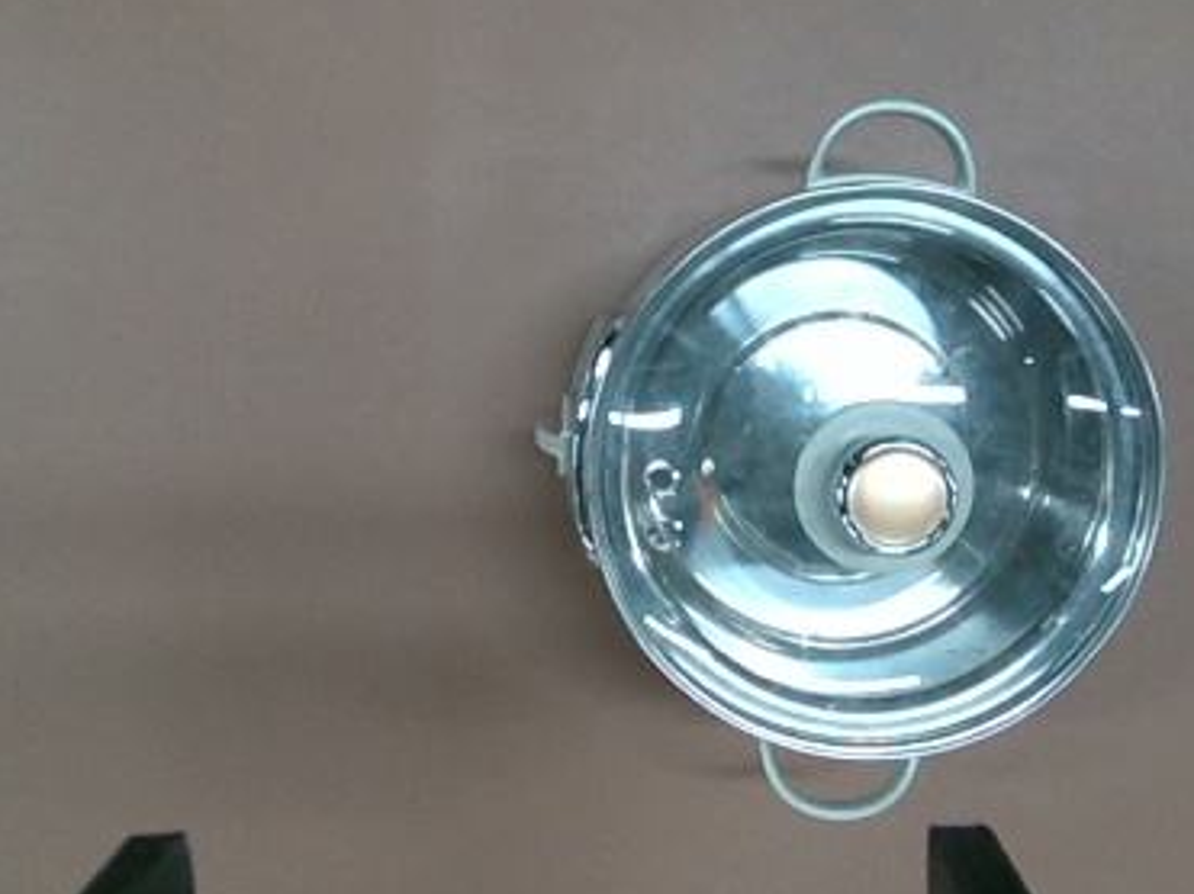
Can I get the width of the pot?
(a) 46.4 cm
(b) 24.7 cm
b
